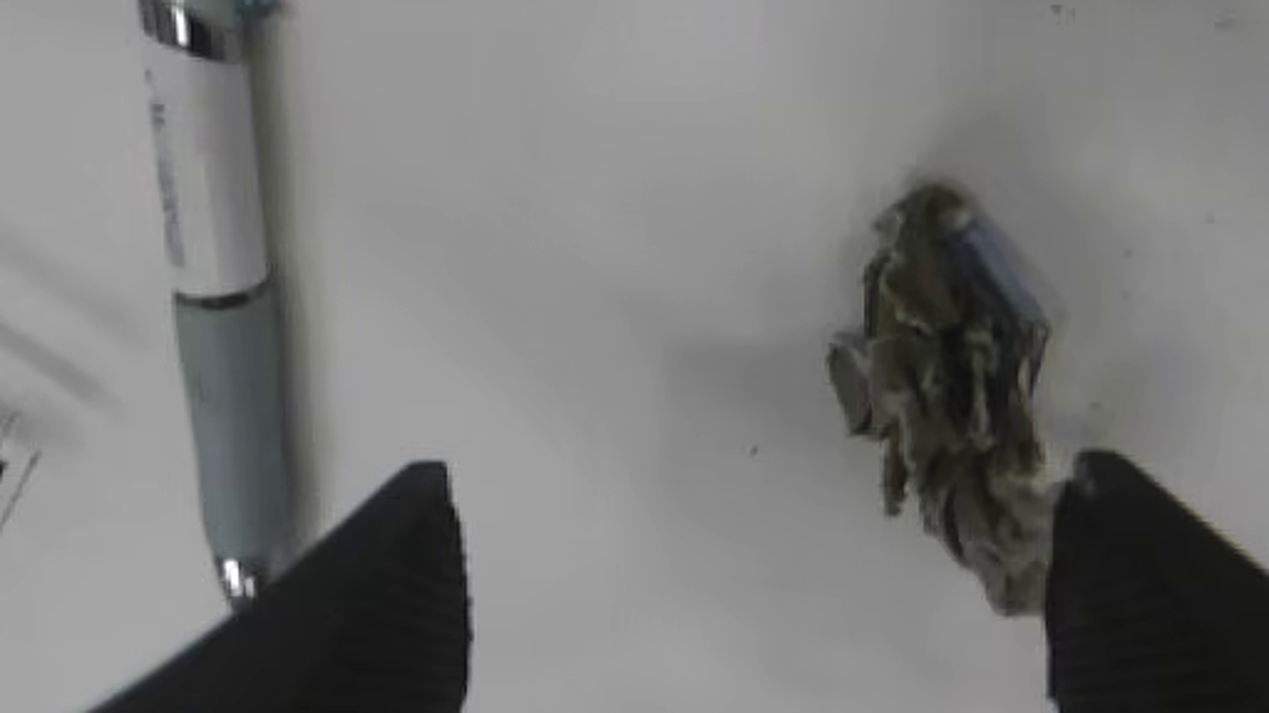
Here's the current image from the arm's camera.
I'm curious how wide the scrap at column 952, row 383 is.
about 0.025 m
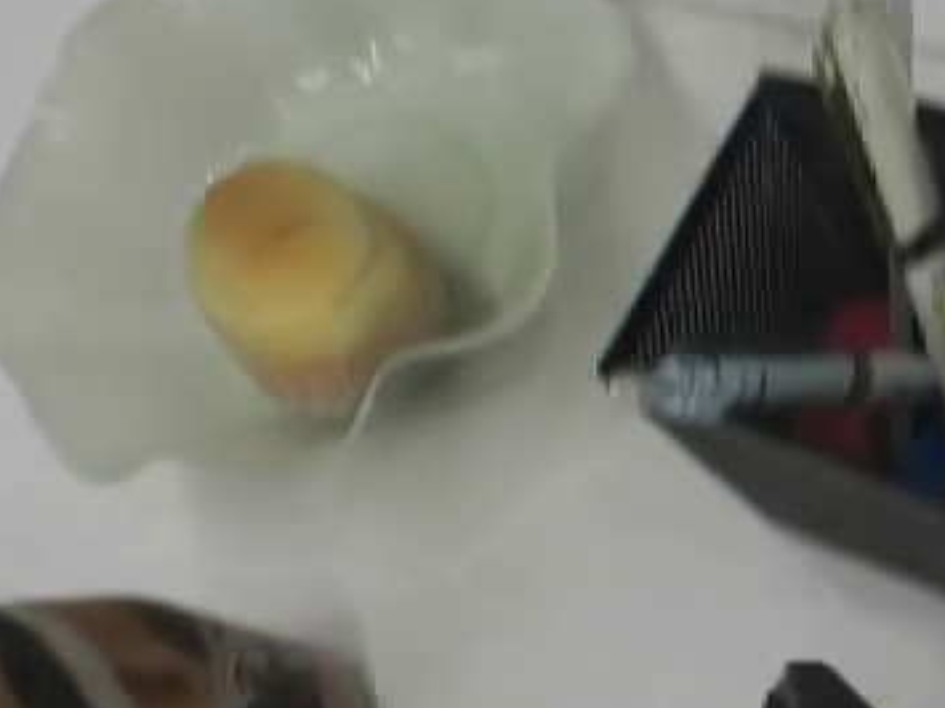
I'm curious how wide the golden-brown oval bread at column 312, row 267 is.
about 0.056 m
